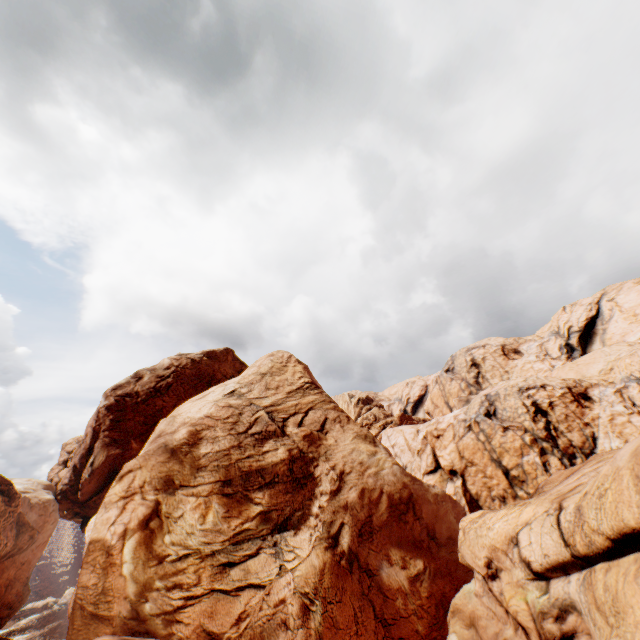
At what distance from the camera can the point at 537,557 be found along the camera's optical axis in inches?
475

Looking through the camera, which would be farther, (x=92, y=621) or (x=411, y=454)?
(x=411, y=454)

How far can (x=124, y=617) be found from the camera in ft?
61.8

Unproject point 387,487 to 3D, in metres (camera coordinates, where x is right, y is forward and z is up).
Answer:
(4.95, 23.48, -12.29)

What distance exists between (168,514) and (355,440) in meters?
14.9

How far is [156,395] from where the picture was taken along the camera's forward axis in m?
45.6

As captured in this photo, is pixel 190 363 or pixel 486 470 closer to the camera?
pixel 486 470

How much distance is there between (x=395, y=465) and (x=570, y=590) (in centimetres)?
1460

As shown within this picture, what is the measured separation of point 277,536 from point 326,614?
204 inches

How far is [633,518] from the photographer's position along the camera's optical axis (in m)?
8.92

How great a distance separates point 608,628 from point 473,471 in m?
35.1

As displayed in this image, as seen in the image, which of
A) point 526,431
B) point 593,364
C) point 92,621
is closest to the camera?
point 92,621

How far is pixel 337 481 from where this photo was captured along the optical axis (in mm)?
23922

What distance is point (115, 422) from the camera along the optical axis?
138 feet

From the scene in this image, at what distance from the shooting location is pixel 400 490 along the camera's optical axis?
76.9 ft

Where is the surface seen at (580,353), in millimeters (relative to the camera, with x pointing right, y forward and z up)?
(58002, 71250, -7459)

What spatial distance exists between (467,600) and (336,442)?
13764mm

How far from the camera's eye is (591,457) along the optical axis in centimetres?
1486

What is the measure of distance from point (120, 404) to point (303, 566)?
117 ft

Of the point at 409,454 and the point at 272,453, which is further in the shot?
the point at 409,454

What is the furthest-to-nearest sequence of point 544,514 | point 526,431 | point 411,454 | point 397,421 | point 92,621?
1. point 397,421
2. point 411,454
3. point 526,431
4. point 92,621
5. point 544,514

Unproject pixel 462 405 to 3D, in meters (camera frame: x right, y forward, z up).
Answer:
(25.33, 56.88, -15.20)

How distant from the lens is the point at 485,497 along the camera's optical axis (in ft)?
129
